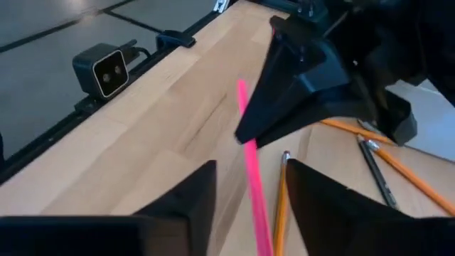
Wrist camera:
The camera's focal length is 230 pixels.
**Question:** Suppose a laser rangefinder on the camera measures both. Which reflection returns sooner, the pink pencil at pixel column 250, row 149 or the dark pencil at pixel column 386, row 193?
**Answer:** the pink pencil

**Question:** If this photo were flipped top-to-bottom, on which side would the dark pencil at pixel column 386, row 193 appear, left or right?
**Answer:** right

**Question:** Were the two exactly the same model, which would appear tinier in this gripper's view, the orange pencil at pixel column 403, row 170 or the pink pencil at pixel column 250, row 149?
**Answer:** the orange pencil

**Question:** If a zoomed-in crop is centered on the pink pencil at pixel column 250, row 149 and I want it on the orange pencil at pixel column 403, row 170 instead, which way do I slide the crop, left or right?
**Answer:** right

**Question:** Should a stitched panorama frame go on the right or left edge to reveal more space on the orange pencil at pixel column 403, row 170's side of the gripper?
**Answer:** right

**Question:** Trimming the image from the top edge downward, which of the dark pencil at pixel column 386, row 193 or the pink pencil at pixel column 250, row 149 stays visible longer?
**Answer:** the dark pencil

